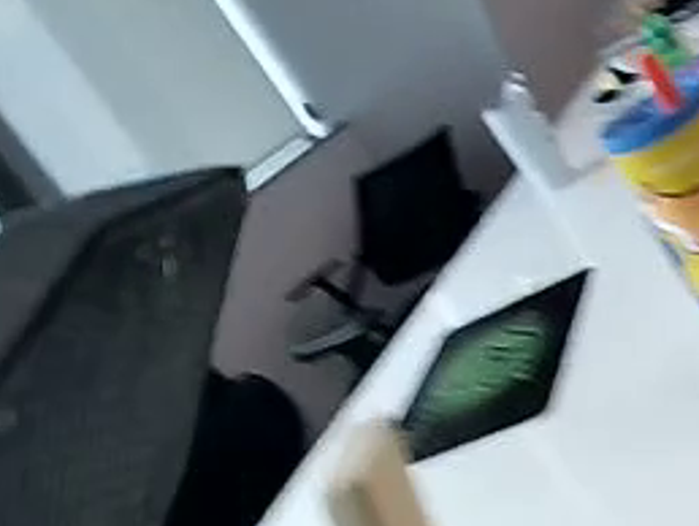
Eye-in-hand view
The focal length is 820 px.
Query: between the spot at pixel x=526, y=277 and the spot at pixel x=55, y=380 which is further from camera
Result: The spot at pixel x=526, y=277
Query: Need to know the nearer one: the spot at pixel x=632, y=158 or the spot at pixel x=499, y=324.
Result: The spot at pixel x=632, y=158
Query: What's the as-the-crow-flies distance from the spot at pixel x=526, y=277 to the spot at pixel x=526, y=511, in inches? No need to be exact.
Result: Roughly 19 in
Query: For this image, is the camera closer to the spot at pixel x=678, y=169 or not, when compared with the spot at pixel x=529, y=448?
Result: Yes
